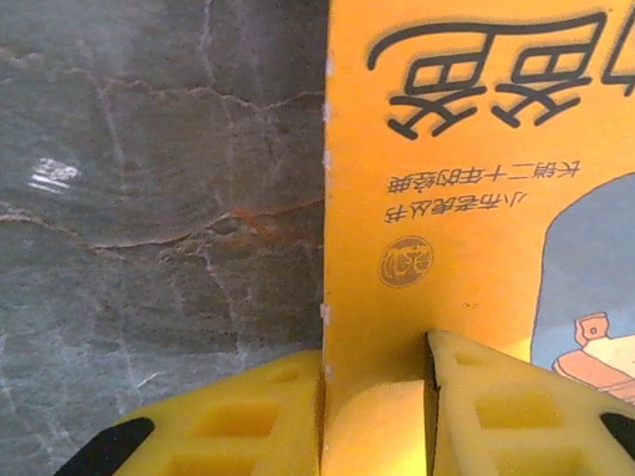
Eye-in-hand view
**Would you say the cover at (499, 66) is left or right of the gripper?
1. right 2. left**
1. right

